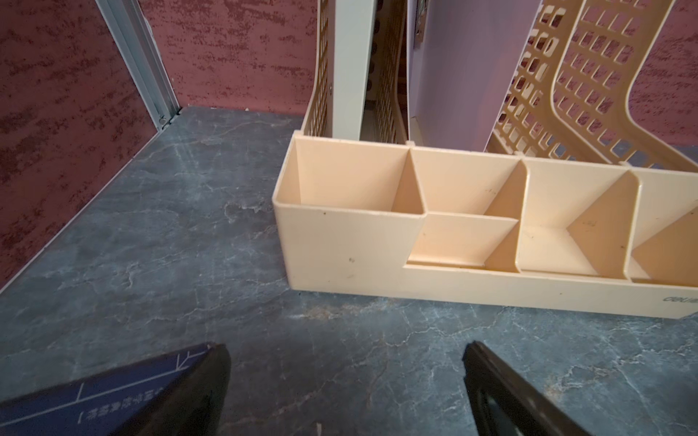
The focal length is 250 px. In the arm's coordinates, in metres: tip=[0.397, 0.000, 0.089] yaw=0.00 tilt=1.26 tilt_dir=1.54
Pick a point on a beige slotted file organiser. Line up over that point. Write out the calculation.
Beige slotted file organiser: pixel (405, 221)
Going straight down, the gripper lands at: (335, 400)
Error right in the picture ~ 0.032 m
Error up in the picture ~ 0.059 m
Picture right, in the arm's axes = (cos(yaw), sin(yaw)) = (cos(0.00), sin(0.00)) = (1.000, 0.000)
Picture up, in the arm's axes = (-sin(yaw), cos(yaw)) = (0.000, 1.000)
Move = error right * picture right + error up * picture up = 0.032 * (1.000, 0.000) + 0.059 * (0.000, 1.000) = (0.032, 0.059) m
New position = tip + move = (0.397, 0.000) + (0.032, 0.059) = (0.429, 0.059) m
Length of the move = sqrt(0.032**2 + 0.059**2) = 0.067 m
Lined up to begin with (within 0.02 m)? 0.067 >= 0.02, so no
